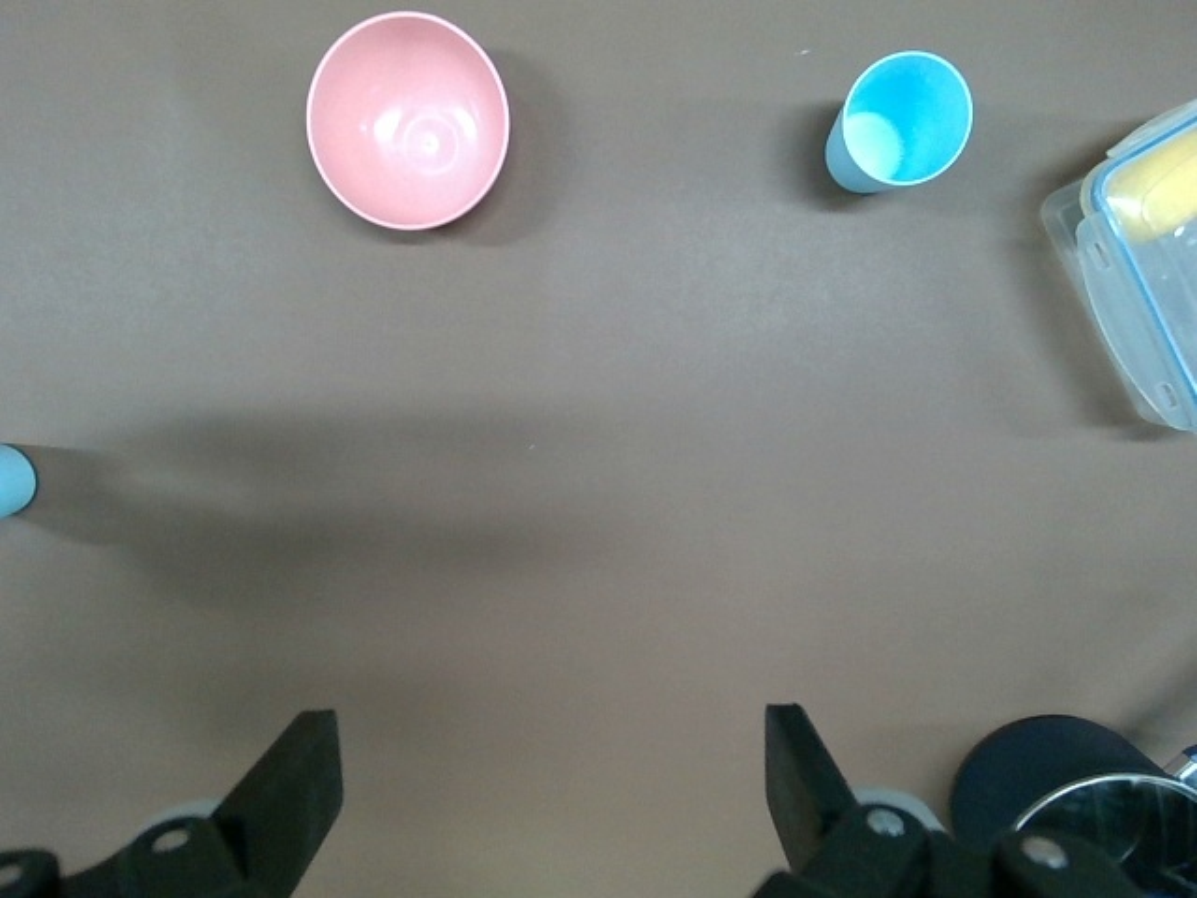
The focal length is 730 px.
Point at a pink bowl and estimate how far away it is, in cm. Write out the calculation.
Pixel: (408, 120)
Endpoints: (307, 120), (509, 120)
Span in the image = 509 - 307 = 202 px
Physical span ≈ 13.5 cm
Distance from the camera = focal length × physical span / span in the image = 730 × 13.5 / 202 = 48.8 cm
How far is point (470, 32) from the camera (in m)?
0.505
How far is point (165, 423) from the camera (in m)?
0.564
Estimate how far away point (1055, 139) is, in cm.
49.8
